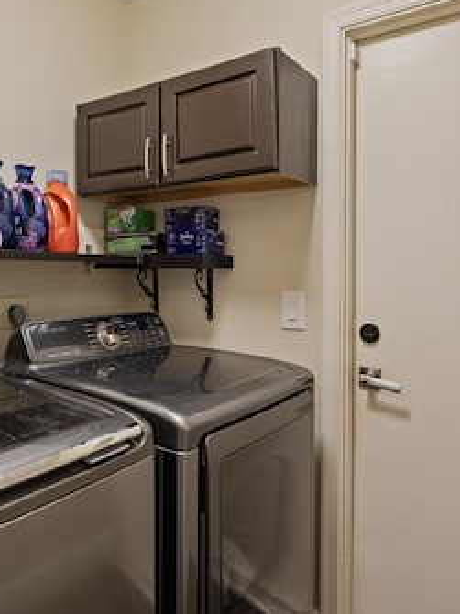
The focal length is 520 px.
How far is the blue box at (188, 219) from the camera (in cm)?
196.4
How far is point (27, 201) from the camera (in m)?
1.80
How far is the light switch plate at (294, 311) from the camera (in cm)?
186.8
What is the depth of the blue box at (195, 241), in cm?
196.0
